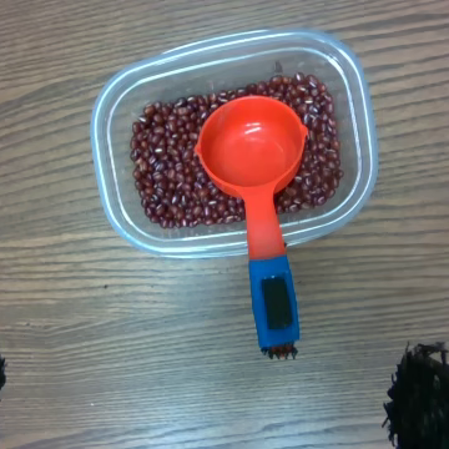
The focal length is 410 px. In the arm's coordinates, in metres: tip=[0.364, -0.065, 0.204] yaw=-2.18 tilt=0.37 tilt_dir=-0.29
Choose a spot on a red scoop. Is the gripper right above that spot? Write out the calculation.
Red scoop: pixel (251, 142)
Going straight down, the gripper lands at: (237, 248)
Error right in the image ≈ 0.010 m
Error up in the image ≈ 0.074 m
Image right, in the arm's axes = (cos(yaw), sin(yaw)) = (cos(-2.18), sin(-2.18)) = (-0.572, -0.820)
Image up, in the arm's axes = (-sin(yaw), cos(yaw)) = (0.820, -0.572)
Move = error right × image right + error up × image up = 0.010 × (-0.572, -0.820) + 0.074 × (0.820, -0.572) = (0.055, -0.051) m
Target = tip + move = (0.364, -0.065) + (0.055, -0.051) = (0.419, -0.116) m
Length of the move = √(0.055² + (-0.051)²) = 0.075 m
Lined up (within 0.02 m)? 0.075 ≥ 0.02, so no
